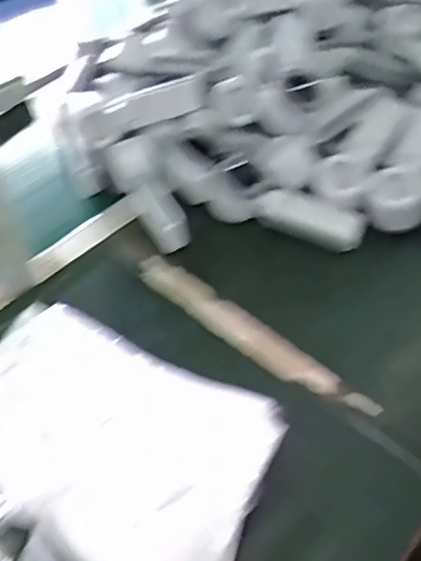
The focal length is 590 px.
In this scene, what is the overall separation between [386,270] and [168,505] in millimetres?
364

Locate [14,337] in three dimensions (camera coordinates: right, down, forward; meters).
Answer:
(-0.167, 0.048, 0.501)

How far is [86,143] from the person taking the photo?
706 millimetres

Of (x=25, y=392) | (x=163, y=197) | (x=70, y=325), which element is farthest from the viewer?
(x=163, y=197)

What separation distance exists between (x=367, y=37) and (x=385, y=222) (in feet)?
0.98

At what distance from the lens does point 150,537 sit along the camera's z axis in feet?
1.38

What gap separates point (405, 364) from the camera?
0.60 meters

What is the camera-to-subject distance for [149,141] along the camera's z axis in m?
0.71

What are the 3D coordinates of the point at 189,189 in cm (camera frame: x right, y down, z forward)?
(-2.4, -10.5, 67.5)

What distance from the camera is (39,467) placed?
1.462ft

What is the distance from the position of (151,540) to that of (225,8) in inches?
25.21

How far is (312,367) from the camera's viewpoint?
1.830ft

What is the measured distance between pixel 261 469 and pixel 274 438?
0.094 ft

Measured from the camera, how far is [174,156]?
2.271ft

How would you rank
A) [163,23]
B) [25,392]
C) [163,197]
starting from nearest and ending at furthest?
[25,392]
[163,197]
[163,23]

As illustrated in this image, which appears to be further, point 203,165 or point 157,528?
point 203,165

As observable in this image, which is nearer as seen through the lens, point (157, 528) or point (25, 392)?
point (157, 528)

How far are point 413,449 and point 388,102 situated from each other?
40.8 cm

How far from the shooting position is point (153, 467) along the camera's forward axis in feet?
1.45

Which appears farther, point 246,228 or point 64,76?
point 64,76

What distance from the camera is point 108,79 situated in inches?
30.39

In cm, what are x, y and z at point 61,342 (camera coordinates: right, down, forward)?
(-12.7, 5.2, 50.1)

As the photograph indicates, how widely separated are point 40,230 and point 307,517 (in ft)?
1.44
